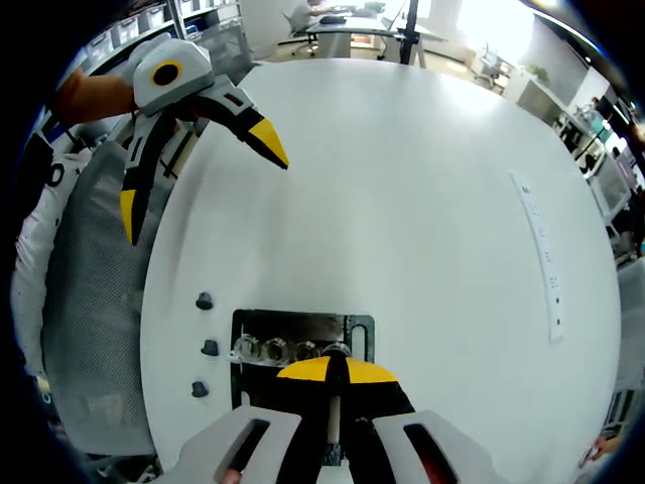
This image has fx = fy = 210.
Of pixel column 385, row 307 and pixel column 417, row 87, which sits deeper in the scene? pixel column 417, row 87
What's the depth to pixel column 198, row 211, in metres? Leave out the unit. 0.239
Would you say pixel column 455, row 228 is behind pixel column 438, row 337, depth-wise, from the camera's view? yes
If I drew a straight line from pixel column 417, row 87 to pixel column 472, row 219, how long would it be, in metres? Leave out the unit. 0.373
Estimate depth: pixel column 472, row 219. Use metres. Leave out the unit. 0.234
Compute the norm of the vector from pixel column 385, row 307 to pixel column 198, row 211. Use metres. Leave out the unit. 0.258
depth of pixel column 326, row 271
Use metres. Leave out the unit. 0.212
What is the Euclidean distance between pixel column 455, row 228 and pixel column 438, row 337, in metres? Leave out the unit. 0.130
